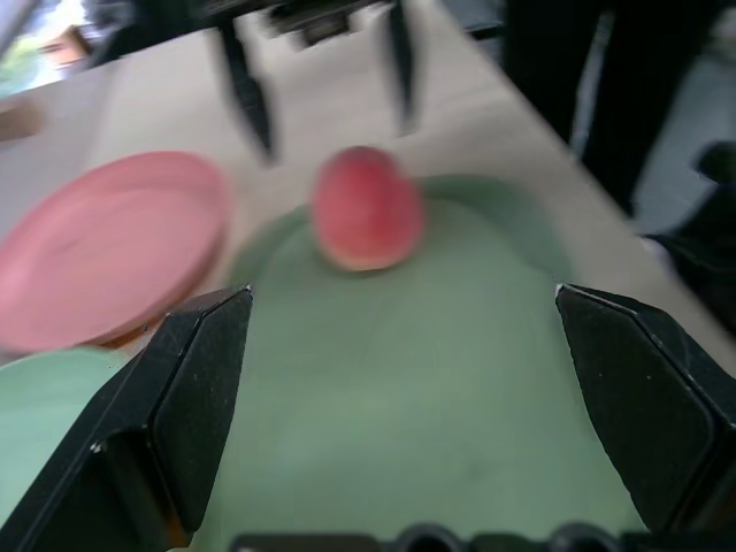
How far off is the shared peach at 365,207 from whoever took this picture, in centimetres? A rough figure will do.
Roughly 24 centimetres.

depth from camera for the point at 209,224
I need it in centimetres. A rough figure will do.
It's about 31 centimetres away.

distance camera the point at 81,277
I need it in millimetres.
Maybe 323 millimetres.

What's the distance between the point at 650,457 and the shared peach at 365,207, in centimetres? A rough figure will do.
Looks like 18 centimetres.

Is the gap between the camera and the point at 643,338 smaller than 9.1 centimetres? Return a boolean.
true

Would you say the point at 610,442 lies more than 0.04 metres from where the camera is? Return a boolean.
true

